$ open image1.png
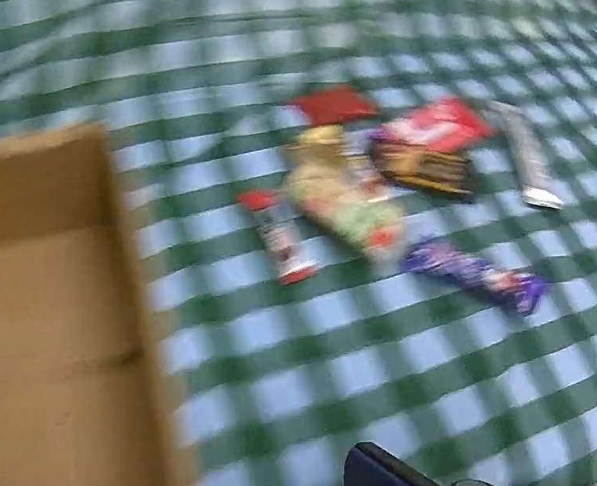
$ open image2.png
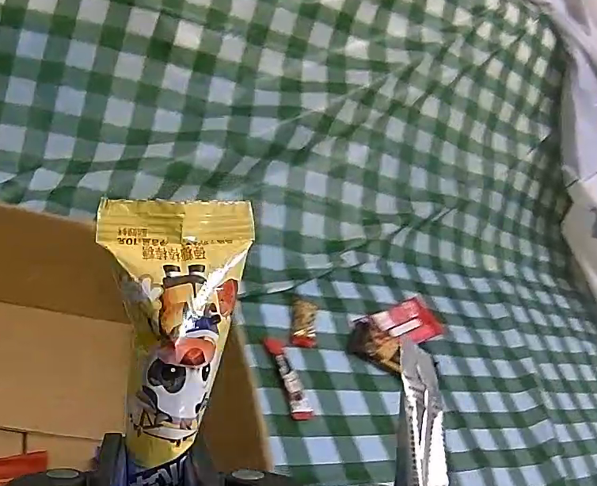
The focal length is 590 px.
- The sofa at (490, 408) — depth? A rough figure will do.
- About 0.72 meters.
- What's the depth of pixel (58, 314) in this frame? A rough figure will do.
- About 0.50 meters.
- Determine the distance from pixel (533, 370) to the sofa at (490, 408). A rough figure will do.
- About 0.16 meters.
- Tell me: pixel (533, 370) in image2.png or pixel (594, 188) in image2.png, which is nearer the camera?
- Pixel (533, 370) in image2.png.
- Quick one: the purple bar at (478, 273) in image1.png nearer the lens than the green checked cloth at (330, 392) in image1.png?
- No.
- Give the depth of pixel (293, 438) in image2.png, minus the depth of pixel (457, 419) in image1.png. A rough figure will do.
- 0.14 meters.
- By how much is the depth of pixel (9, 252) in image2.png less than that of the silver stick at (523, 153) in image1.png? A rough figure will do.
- 0.16 meters.
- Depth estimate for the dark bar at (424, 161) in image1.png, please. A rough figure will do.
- About 0.57 meters.
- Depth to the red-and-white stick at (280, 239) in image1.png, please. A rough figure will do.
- About 0.50 meters.
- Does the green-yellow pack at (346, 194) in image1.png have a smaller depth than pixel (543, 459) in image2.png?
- Yes.
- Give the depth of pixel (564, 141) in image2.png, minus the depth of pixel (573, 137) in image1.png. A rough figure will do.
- 0.42 meters.
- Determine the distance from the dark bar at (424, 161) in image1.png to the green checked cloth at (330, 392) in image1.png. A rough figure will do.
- About 0.26 meters.
